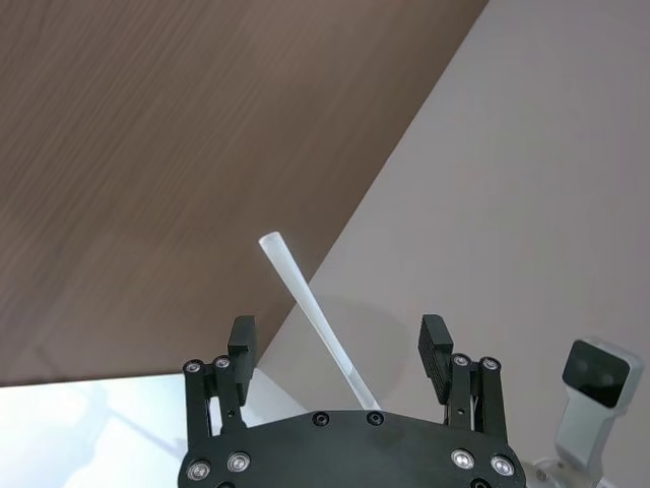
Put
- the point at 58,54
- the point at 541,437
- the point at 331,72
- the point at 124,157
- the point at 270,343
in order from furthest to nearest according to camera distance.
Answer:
the point at 270,343 > the point at 541,437 > the point at 331,72 > the point at 124,157 > the point at 58,54

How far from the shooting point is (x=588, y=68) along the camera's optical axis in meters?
0.58

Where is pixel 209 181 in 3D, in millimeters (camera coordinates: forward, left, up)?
(472, 135, 76)

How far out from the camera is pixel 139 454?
1.331ft

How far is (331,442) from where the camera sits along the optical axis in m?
0.12

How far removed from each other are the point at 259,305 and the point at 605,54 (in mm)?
667

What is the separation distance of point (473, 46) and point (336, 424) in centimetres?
69.7

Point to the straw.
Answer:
(316, 320)

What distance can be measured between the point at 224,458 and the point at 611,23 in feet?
2.40

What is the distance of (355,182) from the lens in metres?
0.76

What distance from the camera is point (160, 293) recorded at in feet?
1.65

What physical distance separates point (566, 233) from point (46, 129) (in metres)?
0.63

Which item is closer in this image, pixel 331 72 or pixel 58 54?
pixel 58 54

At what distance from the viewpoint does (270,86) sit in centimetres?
46.3

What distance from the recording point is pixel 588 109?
57.5cm

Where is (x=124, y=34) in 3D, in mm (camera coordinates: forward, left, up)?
(316, 159, 169)

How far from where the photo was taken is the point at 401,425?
12.8 centimetres
